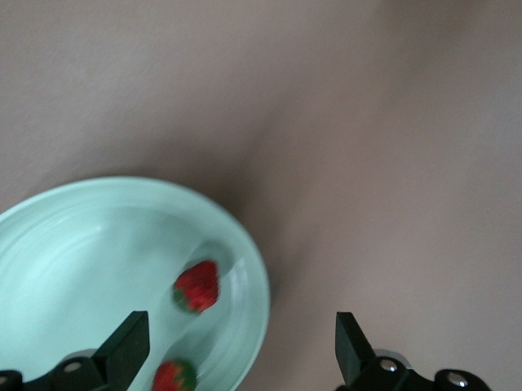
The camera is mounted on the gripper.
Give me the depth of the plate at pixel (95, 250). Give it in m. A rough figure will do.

0.21

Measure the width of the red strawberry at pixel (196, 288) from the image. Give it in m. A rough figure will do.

0.03

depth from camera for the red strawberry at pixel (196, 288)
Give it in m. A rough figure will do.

0.21

